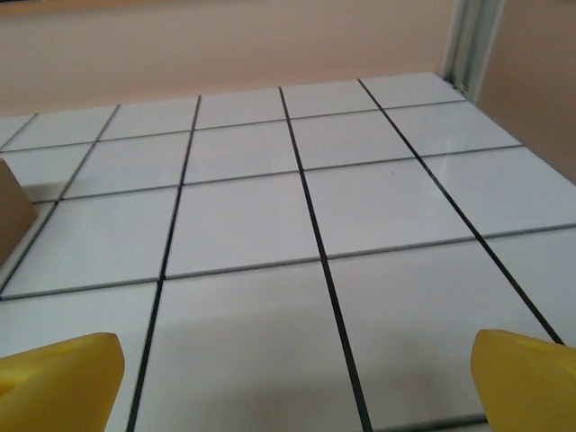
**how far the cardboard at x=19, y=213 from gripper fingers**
254 millimeters

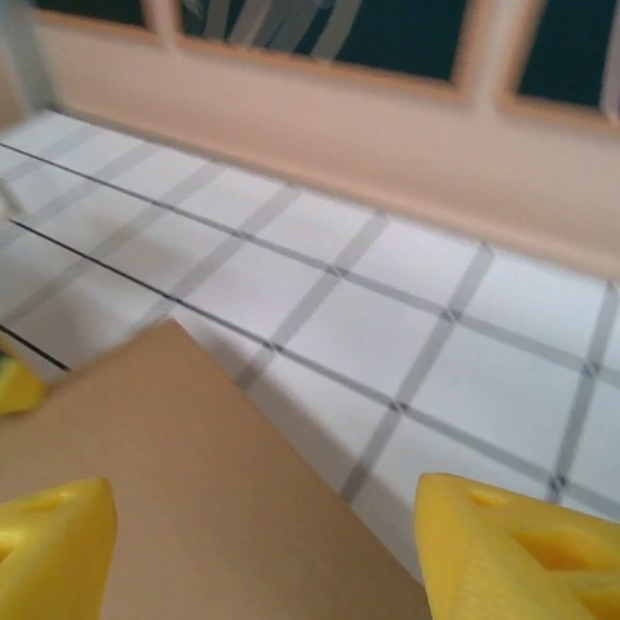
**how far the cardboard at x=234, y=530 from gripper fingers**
167 millimeters

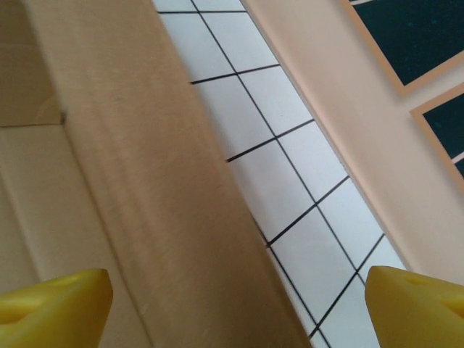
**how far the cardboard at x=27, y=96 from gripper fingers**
195 millimeters

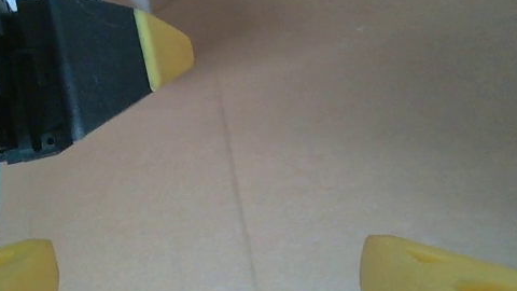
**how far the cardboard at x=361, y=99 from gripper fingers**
155 millimeters

